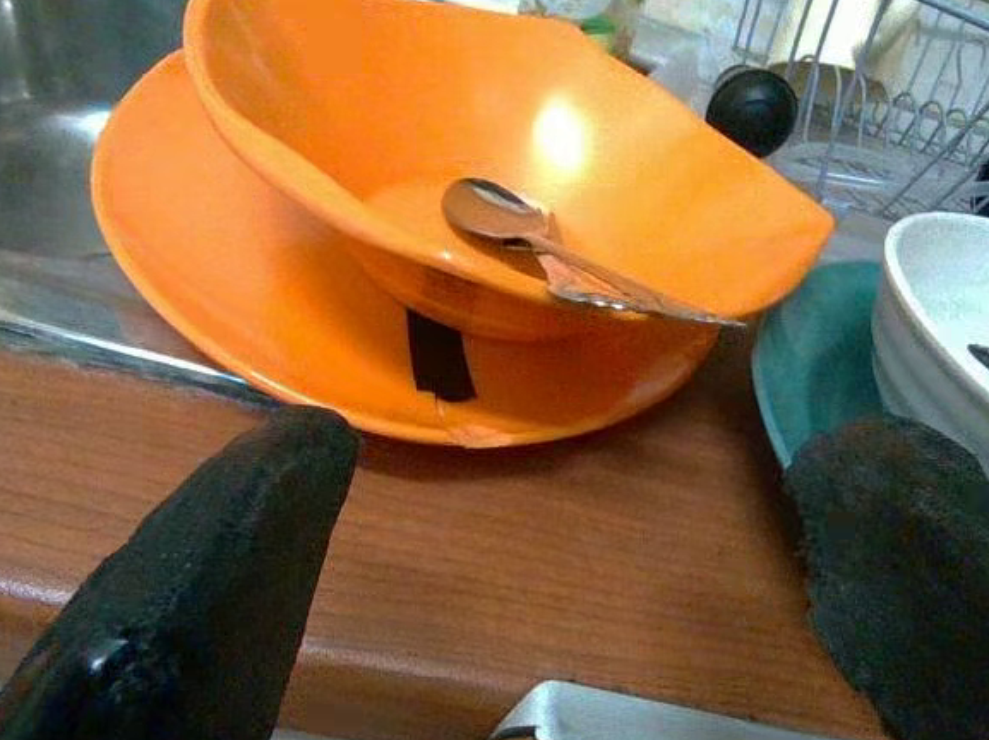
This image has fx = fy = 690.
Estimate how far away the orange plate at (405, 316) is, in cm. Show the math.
Actual size ~ 16.9 cm
Opposite edges: (96, 156), (609, 423)
Size in the image = sqrt((609 - 96)**2 + (423 - 156)**2) = 578 px
Distance from the camera = focal length * actual size / size in the image = 690 * 16.9 / 578 = 20.2 cm
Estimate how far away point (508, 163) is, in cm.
27.5
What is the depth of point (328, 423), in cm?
9.2
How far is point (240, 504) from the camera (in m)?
0.07
